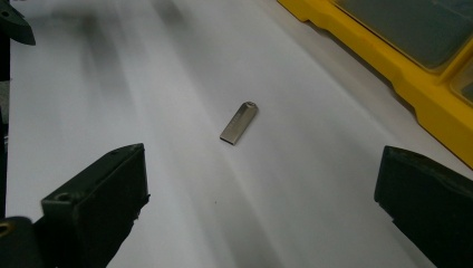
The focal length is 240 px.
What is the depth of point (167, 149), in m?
0.182
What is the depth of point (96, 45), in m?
0.259
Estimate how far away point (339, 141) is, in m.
0.172
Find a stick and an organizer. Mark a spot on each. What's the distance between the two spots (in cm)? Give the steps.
Stick: at (239, 122), depth ≈ 18.4 cm
Organizer: at (402, 61), depth ≈ 17.2 cm
Offset across the image ≈ 12.4 cm
Depth offset = 18.4 - 17.2 = 1.2 cm
Straight-line distance = √(offset across the image² + depth offset²) = √(12.4² + 1.2²) = 12.5 cm
